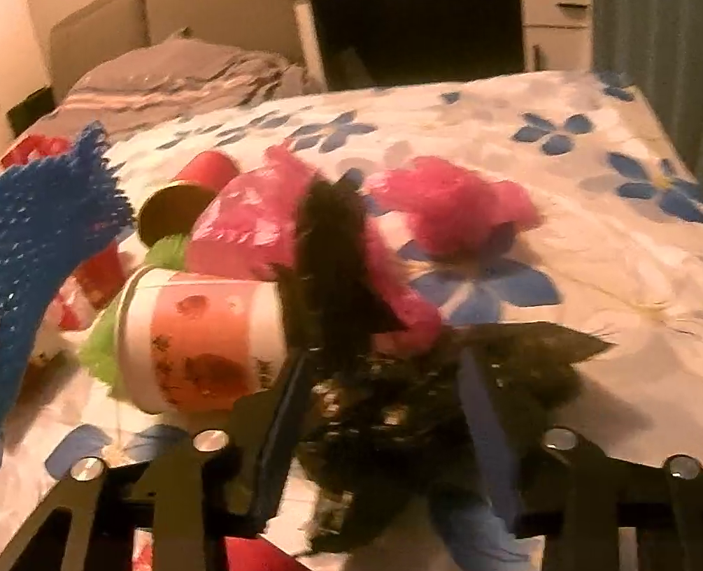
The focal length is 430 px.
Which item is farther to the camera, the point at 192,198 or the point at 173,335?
the point at 192,198

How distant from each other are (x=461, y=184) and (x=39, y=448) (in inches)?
11.67

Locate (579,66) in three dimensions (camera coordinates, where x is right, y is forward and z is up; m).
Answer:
(0.687, 1.059, 0.661)

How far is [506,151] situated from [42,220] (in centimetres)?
35.7

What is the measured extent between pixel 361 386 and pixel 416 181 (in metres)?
0.132

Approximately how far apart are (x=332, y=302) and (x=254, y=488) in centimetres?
9.0

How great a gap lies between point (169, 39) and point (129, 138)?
1319 millimetres

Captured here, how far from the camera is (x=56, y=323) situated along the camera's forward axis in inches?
10.78

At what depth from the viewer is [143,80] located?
1.482 metres

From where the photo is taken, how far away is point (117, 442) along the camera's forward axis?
198 millimetres

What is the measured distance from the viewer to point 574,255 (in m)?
0.243

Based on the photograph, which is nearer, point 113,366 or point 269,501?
point 269,501

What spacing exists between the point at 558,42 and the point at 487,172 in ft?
3.512

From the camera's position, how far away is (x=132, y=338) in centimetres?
16.4

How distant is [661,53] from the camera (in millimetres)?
534

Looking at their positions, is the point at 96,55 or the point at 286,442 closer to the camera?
the point at 286,442

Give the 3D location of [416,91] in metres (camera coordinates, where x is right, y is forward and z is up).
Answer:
(0.083, 0.523, 0.253)

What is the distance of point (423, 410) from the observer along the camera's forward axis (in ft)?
0.474

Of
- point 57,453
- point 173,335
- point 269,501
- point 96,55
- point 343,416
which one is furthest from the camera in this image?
point 96,55

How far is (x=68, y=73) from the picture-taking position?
1902 mm

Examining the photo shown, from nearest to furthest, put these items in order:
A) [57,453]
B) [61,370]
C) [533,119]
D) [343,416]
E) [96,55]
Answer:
[343,416] < [57,453] < [61,370] < [533,119] < [96,55]

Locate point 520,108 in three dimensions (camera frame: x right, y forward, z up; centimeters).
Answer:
(18.9, 43.2, 19.8)

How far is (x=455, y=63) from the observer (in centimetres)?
136.3
